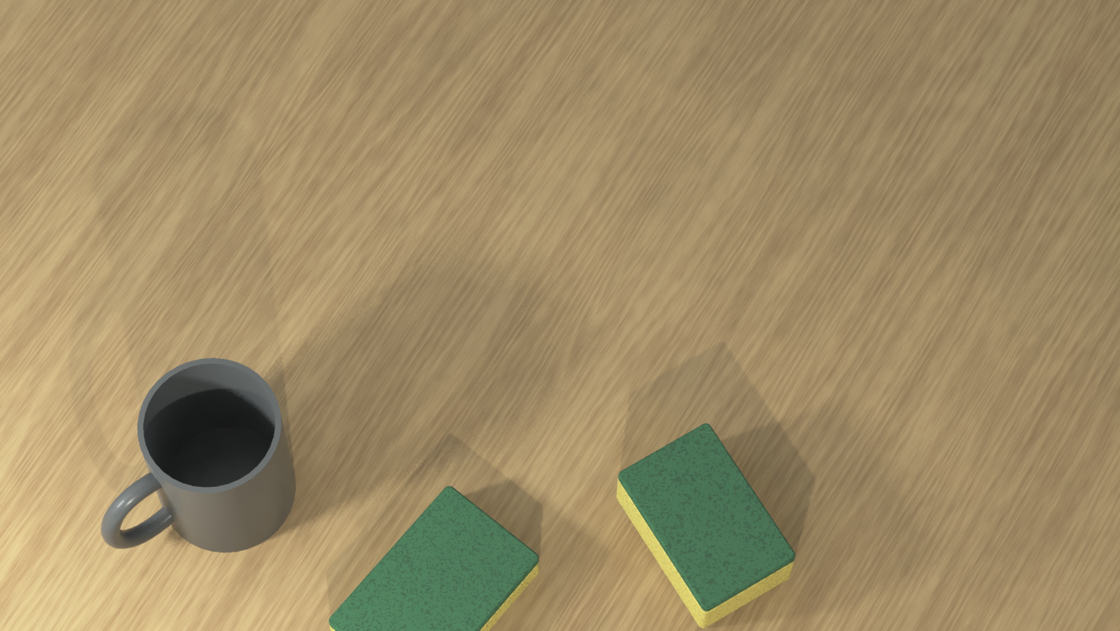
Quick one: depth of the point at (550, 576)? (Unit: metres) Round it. It's 1.5 m away.
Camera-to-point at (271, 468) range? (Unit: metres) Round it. Around 1.4 m.
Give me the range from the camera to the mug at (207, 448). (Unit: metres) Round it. Depth: 1.5 m.
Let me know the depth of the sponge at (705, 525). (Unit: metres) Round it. Its depth is about 1.5 m.
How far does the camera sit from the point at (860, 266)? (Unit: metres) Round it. Close to 1.6 m.
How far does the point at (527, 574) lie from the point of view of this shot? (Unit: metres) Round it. 1.5 m.
